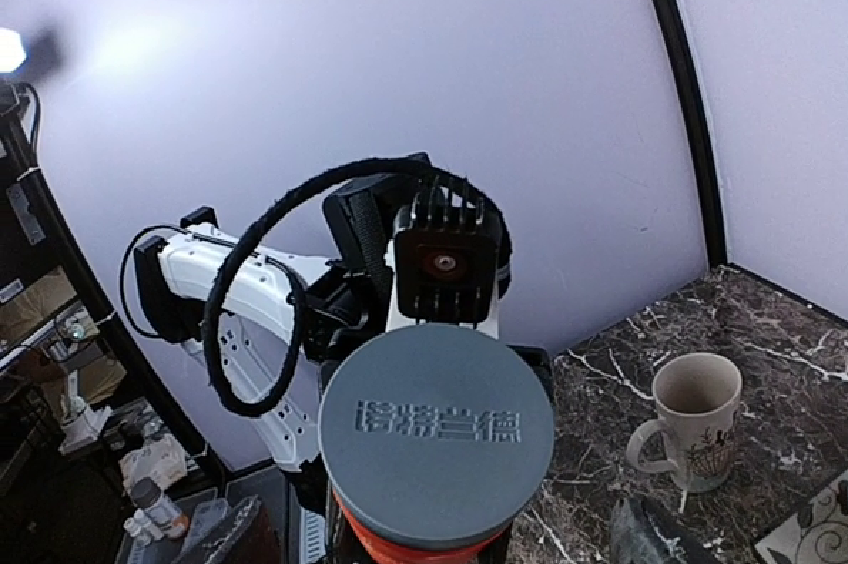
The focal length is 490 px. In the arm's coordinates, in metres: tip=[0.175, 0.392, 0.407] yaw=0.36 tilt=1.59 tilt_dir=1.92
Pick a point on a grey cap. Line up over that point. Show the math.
Grey cap: at (438, 419)
Spot straight below the gripper: (444, 526)
Error right in the image ≈ 0.004 m
Error up in the image ≈ 0.017 m
Image right, in the arm's axes = (cos(yaw), sin(yaw)) = (cos(0.36), sin(0.36)) = (0.936, 0.352)
Image up, in the arm's axes = (-sin(yaw), cos(yaw)) = (-0.352, 0.936)
Move = error right * image right + error up * image up = 0.004 * (0.936, 0.352) + 0.017 * (-0.352, 0.936) = (-0.002, 0.017) m
Goal = tip + move = (0.175, 0.392) + (-0.002, 0.017) = (0.173, 0.409) m
Length of the move = sqrt((-0.002)^2 + 0.017^2) = 0.017 m
Lined up to begin with (within 0.02 m)? 0.017 < 0.02, so yes
